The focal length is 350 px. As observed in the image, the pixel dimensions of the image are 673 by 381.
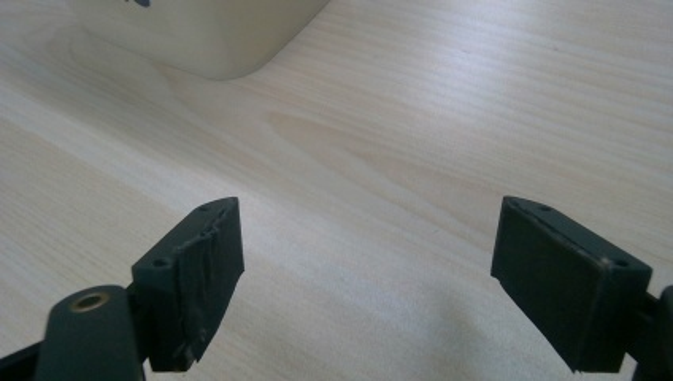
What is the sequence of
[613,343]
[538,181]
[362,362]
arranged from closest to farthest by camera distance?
[613,343] → [362,362] → [538,181]

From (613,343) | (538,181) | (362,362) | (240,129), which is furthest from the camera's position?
(240,129)

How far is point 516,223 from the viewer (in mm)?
84

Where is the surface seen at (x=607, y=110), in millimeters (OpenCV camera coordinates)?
(134, -39, 169)

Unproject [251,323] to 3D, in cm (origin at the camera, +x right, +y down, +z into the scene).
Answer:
(-3.1, 4.8, 12.5)

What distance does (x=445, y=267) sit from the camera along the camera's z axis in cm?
13.2

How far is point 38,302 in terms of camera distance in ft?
0.432

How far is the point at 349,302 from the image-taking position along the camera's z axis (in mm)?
127

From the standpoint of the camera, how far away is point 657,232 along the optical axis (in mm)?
136

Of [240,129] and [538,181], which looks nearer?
[538,181]

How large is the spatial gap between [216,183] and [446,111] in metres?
0.116

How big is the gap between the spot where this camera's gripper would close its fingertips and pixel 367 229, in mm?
31

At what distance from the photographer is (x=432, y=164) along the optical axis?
0.156 metres

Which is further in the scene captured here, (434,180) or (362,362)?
(434,180)

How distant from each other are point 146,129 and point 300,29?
0.107m

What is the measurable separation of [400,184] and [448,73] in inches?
3.05

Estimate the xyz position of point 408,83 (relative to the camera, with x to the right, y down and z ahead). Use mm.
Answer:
(39, -57, 184)

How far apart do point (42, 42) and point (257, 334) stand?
23.6cm

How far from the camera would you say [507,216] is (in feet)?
0.285

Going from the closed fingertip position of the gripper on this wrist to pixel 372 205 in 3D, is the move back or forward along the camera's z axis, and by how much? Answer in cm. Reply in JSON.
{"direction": "forward", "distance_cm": 3.5}

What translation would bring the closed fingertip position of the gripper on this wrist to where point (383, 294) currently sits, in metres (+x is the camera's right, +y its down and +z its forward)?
(0.009, 0.032, 0.015)

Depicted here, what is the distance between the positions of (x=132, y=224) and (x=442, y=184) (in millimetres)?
135

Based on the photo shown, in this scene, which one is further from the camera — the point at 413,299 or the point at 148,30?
the point at 148,30

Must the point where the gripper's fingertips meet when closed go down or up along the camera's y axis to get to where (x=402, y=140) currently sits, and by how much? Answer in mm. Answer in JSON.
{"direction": "up", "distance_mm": 30}

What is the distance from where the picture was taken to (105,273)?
0.448 feet

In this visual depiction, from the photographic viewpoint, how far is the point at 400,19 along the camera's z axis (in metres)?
0.214

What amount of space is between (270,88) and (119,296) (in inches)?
5.75
